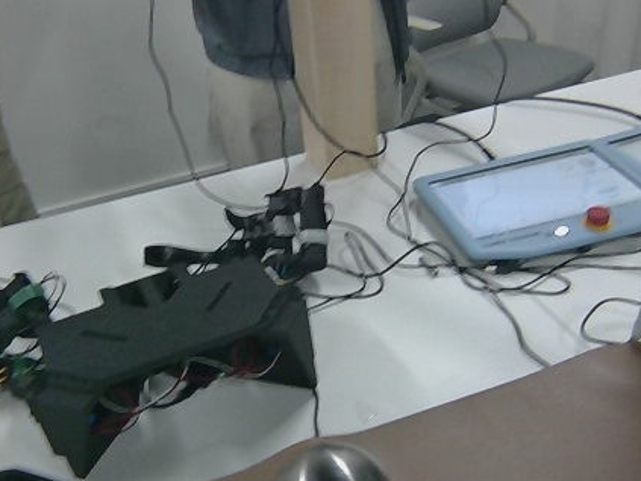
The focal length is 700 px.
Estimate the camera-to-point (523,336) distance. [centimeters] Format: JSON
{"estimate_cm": 81.3}
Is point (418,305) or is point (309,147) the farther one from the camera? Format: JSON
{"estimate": "point (309,147)"}
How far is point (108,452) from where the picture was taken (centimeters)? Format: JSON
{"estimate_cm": 71.2}
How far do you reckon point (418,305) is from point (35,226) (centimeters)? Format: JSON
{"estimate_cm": 62.6}
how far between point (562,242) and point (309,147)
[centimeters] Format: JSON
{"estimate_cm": 44.9}
